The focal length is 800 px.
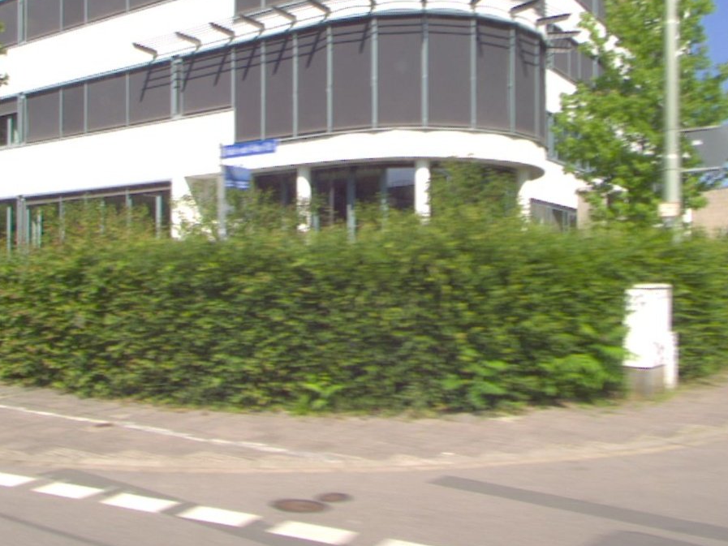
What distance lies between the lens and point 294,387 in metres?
8.99

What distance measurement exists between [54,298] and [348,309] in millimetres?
4170

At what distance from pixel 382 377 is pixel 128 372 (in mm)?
3195

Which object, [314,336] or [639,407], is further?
[639,407]

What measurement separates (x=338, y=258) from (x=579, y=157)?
9675mm

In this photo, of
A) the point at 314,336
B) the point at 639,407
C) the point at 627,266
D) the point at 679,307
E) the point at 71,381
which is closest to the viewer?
the point at 314,336

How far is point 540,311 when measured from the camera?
971 cm

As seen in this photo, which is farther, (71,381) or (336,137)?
(336,137)

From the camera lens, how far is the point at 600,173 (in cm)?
1768

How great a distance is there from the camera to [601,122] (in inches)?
667

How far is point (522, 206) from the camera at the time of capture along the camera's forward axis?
1095 inches

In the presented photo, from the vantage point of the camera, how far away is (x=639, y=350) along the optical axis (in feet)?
37.6

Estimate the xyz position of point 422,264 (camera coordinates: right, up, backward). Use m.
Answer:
(0.65, 0.10, -9.05)

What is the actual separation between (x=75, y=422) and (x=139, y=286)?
181cm

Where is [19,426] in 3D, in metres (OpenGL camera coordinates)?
(-3.58, -1.53, -8.13)

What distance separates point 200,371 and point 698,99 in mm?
13287

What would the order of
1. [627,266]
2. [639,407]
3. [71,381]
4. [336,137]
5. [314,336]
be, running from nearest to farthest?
[314,336] < [639,407] < [71,381] < [627,266] < [336,137]

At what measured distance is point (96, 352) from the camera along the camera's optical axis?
999 cm

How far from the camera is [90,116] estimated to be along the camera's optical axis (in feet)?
74.4

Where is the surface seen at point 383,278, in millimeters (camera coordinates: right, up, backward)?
(202, -63, -8786)

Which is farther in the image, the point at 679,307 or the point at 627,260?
the point at 679,307

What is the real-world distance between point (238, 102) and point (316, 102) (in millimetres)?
2381

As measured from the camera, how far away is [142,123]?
21.6m
